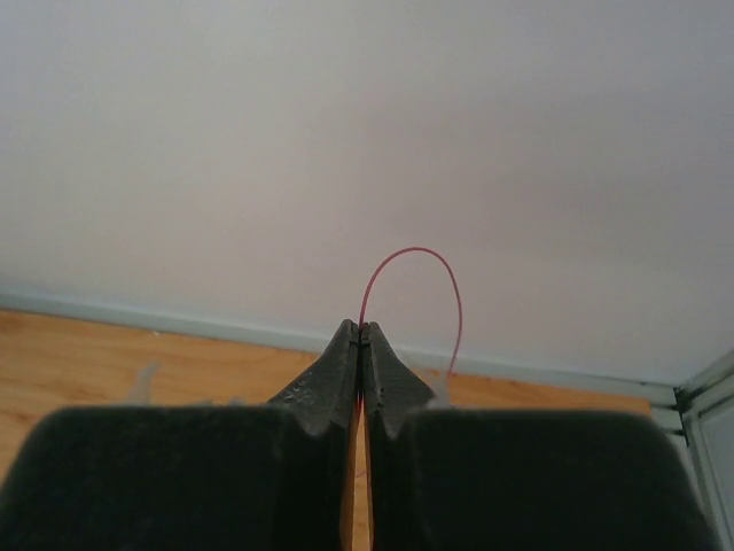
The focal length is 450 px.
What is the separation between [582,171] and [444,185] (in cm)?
9.9

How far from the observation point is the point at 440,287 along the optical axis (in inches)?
18.04

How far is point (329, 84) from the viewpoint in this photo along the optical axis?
0.970 feet

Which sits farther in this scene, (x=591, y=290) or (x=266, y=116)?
(x=591, y=290)

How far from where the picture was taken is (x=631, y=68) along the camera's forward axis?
0.26m

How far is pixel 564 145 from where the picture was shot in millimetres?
304

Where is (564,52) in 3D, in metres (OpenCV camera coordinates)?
(0.116, -0.127, 0.255)

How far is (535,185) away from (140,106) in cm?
30.4

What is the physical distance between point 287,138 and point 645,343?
1.410 feet

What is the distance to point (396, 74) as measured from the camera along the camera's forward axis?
0.28 meters

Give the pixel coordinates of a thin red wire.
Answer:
(410, 249)

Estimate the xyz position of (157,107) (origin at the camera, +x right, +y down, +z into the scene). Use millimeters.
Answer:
(-155, -124, 333)

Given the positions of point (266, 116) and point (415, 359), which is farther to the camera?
point (415, 359)

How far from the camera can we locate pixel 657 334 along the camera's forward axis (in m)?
0.46

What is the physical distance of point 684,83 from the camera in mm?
258

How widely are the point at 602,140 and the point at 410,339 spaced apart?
32.3cm

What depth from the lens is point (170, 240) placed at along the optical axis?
1.531ft

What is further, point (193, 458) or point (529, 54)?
point (529, 54)
